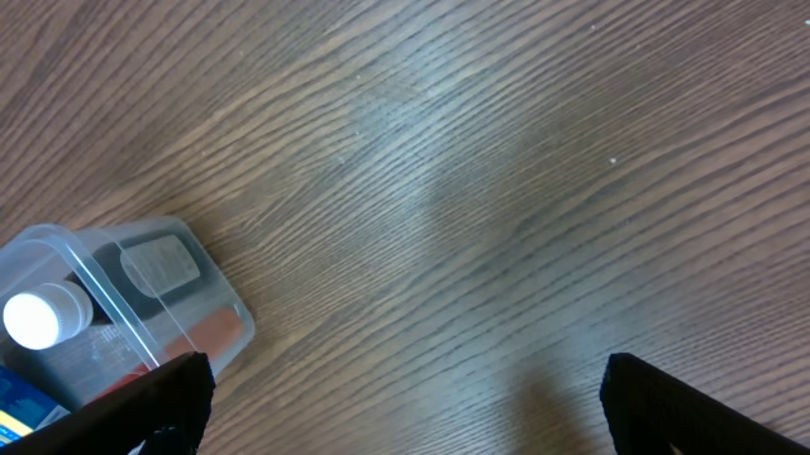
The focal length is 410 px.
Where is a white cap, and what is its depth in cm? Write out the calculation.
Position in the image: (48, 311)
Edge pixels: (37, 287), (59, 342)
Size in the image = √((59 − 37)² + (342 − 287)²) = 59 px
Physical size ≈ 2.9 cm
Distance from the camera = focal length × physical size ÷ size in the image = 410 × 2.9 ÷ 59 = 20.2 cm
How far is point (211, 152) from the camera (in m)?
0.290
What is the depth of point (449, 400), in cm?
30.0
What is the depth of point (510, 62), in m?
0.245
